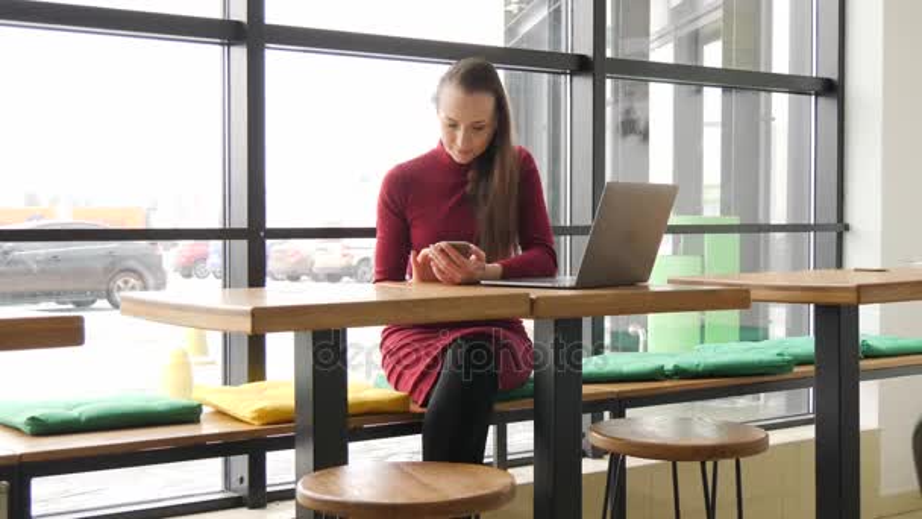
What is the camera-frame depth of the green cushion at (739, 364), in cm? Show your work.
Edge pixels: (671, 365), (793, 363)
True span across the view ≈ 34.2 cm
Span in pixels = sqrt((793 - 671)^2 + (365 - 363)^2) = 122 px
Focal length ≈ 1130 px
Depth = focal length * true span / span in pixels = 1130 * 34.2 / 122 = 316.8 cm
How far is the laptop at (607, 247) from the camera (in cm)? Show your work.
Edge pixels: (482, 283), (678, 187)
True span across the view ≈ 43.2 cm
Span in pixels = sqrt((678 - 482)^2 + (283 - 187)^2) = 218 px
Depth = focal length * true span / span in pixels = 1130 * 43.2 / 218 = 223.9 cm
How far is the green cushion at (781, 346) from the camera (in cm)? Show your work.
Edge pixels: (695, 348), (814, 340)
True span across the view ≈ 38.8 cm
Span in pixels = sqrt((814 - 695)^2 + (348 - 340)^2) = 119 px
Depth = focal length * true span / span in pixels = 1130 * 38.8 / 119 = 368.4 cm
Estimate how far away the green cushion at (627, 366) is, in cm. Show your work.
Edge pixels: (582, 367), (670, 364)
True span across the view ≈ 24.0 cm
Span in pixels = sqrt((670 - 582)^2 + (367 - 364)^2) = 88 px
Depth = focal length * true span / span in pixels = 1130 * 24.0 / 88 = 308.2 cm
